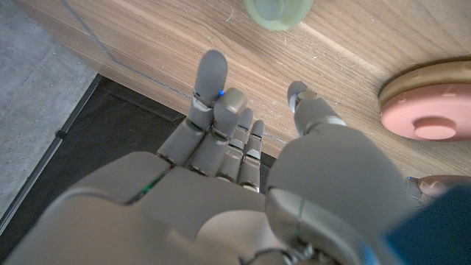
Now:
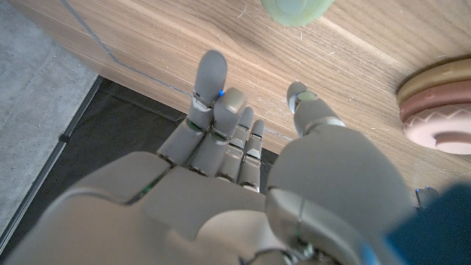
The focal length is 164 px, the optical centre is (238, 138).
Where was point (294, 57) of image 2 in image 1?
[281, 61]
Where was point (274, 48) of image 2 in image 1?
[261, 51]
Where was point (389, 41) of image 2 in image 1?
[365, 48]
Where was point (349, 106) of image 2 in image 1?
[336, 109]
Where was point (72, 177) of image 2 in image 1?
[67, 173]
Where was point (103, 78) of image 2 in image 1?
[102, 76]
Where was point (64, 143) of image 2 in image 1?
[61, 139]
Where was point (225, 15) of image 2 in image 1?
[214, 18]
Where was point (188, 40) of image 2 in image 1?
[181, 42]
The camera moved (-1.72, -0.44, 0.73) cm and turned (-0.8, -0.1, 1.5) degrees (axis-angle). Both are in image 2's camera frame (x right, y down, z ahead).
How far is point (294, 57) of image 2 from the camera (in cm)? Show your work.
Same point in image 1: (281, 61)
Lens distortion: small, but non-square pixels can throw off triangulation
Estimated depth ≈ 21.1 cm
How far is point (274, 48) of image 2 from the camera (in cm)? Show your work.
Same point in image 1: (261, 51)
Lens distortion: small, but non-square pixels can throw off triangulation
Estimated depth ≈ 20.9 cm
